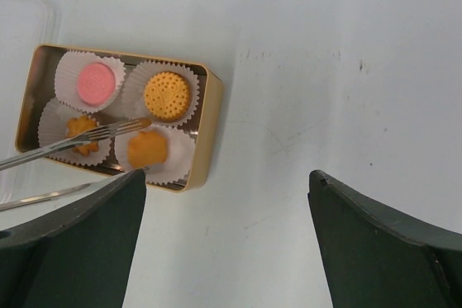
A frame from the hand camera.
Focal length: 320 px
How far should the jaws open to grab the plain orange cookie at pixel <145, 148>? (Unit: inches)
Something like 1.6 in.

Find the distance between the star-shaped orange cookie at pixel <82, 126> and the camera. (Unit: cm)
Its depth is about 34.3 cm.

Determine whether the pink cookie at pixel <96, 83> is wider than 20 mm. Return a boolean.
True

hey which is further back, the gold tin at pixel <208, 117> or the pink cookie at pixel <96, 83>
The pink cookie.

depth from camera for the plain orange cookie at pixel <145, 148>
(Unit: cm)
31.7 cm or so.

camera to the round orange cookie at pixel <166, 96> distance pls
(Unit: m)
Around 0.320 m.

